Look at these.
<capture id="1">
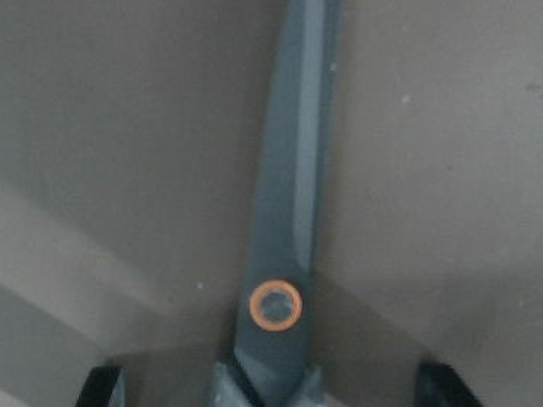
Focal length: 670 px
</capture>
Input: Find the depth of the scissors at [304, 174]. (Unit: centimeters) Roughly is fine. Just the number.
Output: 13
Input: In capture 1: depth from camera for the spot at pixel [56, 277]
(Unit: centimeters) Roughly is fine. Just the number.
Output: 14
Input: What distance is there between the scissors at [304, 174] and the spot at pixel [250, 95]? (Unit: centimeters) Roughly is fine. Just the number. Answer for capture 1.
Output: 2
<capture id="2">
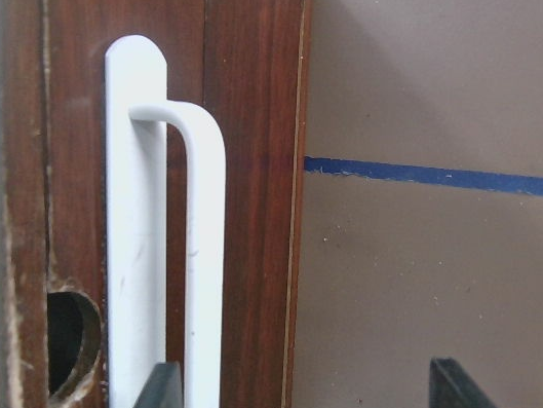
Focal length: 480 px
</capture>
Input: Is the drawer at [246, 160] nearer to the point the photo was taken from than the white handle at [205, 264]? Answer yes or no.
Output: No
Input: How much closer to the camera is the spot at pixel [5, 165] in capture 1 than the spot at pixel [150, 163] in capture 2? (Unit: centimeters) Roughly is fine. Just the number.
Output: 4
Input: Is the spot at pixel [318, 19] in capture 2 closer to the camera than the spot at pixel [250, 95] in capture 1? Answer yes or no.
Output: No
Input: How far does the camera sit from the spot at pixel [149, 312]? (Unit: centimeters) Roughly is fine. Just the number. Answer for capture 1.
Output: 14
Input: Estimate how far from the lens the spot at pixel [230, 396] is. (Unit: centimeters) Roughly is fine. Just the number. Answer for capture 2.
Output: 26
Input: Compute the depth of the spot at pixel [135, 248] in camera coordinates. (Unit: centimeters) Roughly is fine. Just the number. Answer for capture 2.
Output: 17
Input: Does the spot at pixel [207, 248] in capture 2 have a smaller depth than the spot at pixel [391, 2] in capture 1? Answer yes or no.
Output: No
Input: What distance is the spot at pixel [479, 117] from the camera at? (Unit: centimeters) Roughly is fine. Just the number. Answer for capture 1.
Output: 14
